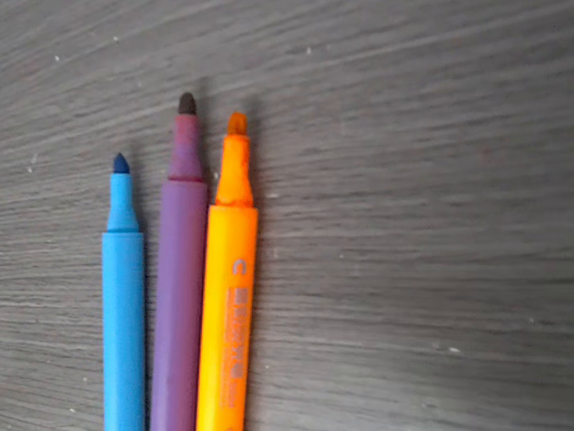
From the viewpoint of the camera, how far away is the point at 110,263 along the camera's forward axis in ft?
0.515

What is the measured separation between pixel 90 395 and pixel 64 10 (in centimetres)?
14.7

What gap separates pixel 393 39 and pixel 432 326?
0.229ft

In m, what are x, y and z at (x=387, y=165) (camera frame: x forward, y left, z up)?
(0.134, -0.025, 0.011)

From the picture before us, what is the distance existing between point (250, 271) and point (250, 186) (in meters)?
0.024

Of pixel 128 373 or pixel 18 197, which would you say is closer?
pixel 128 373

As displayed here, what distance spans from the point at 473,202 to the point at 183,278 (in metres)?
0.082

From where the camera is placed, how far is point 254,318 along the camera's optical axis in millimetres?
148

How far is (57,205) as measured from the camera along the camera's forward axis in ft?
0.622

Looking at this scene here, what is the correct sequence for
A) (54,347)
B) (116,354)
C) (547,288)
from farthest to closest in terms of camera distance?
1. (54,347)
2. (116,354)
3. (547,288)

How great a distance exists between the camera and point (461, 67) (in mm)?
129

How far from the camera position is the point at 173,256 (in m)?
0.146

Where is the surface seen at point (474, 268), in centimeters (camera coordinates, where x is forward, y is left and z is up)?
(12.5, -4.5, -1.3)

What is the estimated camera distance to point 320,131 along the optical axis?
0.465 feet

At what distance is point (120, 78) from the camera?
0.175m

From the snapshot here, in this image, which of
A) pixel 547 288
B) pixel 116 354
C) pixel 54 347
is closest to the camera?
pixel 547 288

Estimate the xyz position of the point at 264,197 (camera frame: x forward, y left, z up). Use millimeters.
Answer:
(148, 8, 5)

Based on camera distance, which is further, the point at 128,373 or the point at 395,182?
the point at 128,373

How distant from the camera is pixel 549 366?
0.118 meters

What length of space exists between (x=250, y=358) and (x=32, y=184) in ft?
0.413

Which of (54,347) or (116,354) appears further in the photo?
(54,347)

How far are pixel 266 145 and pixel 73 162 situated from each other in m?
0.088

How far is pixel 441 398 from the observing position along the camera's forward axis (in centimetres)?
12.6
